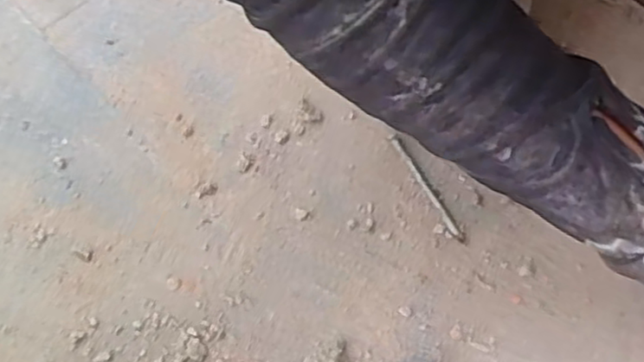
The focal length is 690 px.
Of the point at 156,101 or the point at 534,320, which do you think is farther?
the point at 156,101

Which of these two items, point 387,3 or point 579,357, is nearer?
point 387,3

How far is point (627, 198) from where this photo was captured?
0.255m

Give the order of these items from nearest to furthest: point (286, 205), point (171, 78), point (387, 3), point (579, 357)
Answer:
1. point (387, 3)
2. point (579, 357)
3. point (286, 205)
4. point (171, 78)

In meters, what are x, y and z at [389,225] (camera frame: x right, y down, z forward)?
(0.037, 0.024, 0.382)

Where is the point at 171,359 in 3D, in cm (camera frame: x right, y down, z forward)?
(-7.6, 9.1, 34.9)

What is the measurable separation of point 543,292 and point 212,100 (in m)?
0.219

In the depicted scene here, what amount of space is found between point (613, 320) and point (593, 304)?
13mm

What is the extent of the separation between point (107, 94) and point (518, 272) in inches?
10.36

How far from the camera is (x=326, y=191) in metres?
0.390

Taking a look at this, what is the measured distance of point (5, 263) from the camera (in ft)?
1.230

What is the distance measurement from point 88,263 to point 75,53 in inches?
5.62

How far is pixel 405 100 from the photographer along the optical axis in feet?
0.854

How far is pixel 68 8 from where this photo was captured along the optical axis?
45.2 centimetres

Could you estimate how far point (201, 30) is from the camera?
1.448 ft

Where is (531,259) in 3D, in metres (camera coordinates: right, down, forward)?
(0.112, 0.042, 0.370)

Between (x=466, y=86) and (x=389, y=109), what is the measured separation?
0.099ft

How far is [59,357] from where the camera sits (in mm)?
351

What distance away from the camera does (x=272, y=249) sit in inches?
14.77

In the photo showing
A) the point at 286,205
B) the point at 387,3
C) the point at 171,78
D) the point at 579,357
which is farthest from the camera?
the point at 171,78

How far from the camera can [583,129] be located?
0.255 meters

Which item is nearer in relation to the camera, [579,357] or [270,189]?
[579,357]

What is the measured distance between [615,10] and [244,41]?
0.781 ft
